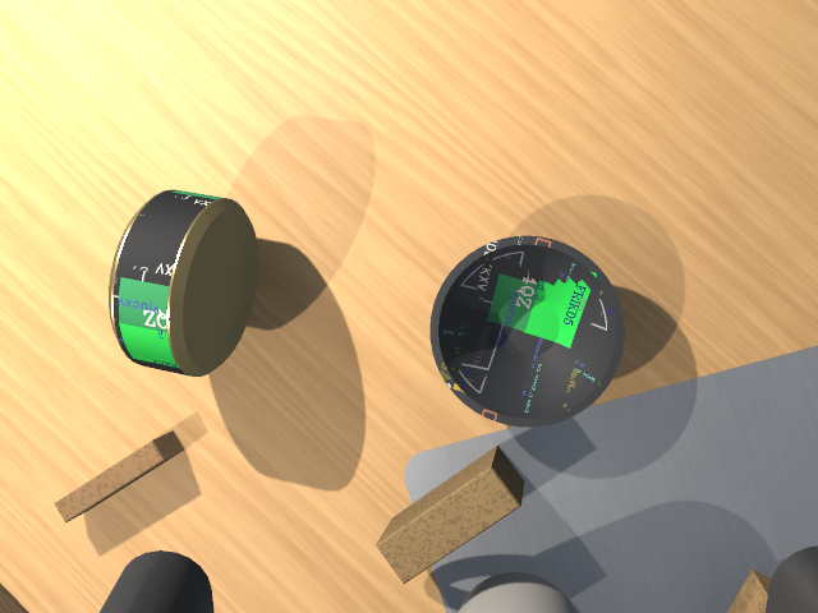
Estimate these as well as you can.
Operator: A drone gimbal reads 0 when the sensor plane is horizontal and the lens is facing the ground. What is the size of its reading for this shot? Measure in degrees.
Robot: 12 degrees
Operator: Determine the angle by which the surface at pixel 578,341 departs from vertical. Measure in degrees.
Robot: 44 degrees
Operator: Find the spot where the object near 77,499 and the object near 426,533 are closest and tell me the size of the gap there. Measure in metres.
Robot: 0.120 metres
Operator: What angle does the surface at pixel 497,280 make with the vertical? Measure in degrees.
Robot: 44 degrees
